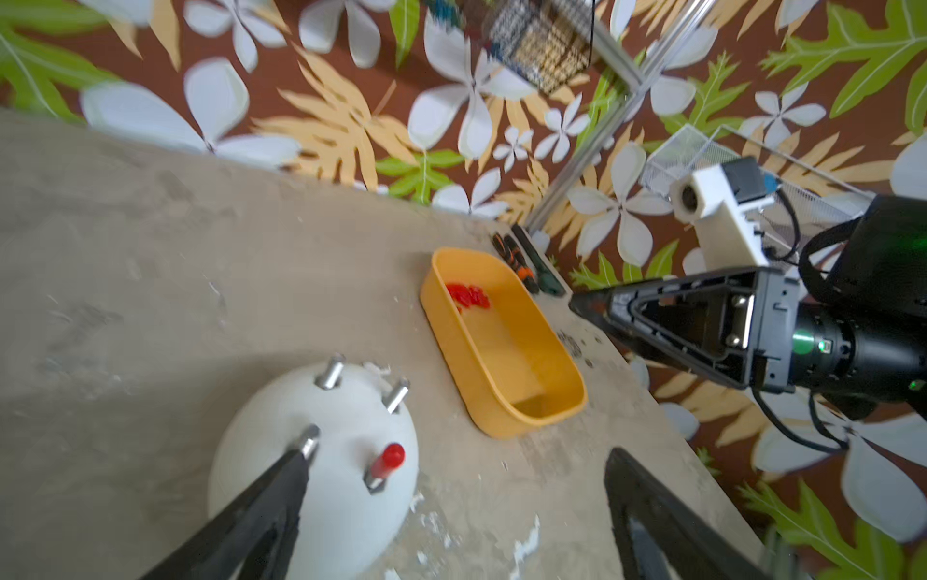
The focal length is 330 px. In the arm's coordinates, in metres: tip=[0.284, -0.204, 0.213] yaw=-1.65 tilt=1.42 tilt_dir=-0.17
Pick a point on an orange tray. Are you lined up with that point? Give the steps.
Orange tray: pixel (526, 424)
Where the gripper would land if lowered straight down: below the picture
Offset right in the picture ≈ 0.159 m
Offset up in the picture ≈ 0.134 m
Picture right, in the arm's axes = (cos(yaw), sin(yaw)) = (cos(-1.65), sin(-1.65)) = (-0.079, -0.997)
Picture up, in the arm's axes = (-sin(yaw), cos(yaw)) = (0.997, -0.079)
Move = offset right · picture right + offset up · picture up = 0.159 · (-0.079, -0.997) + 0.134 · (0.997, -0.079) = (0.121, -0.169) m
Goal = tip + move = (0.284, -0.204) + (0.121, -0.169) = (0.405, -0.373) m
Length of the move = √(0.121² + (-0.169)²) = 0.208 m
Lined up (within 0.02 m)? 0.208 ≥ 0.02, so no
